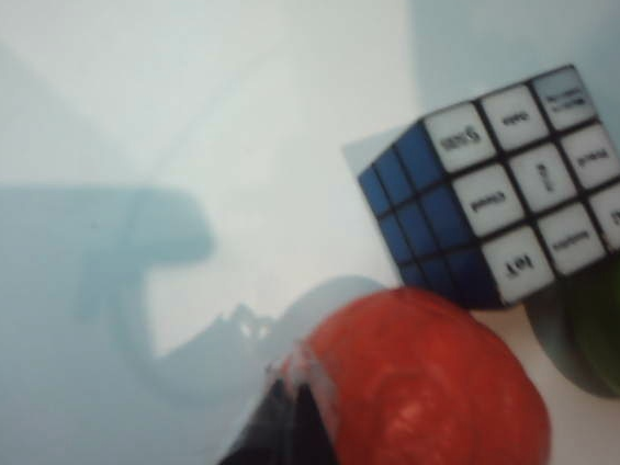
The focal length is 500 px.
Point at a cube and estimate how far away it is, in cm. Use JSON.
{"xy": [502, 193], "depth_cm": 13.5}
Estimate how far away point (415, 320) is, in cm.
12.3
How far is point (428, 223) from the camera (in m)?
0.148
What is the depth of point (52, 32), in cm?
16.8
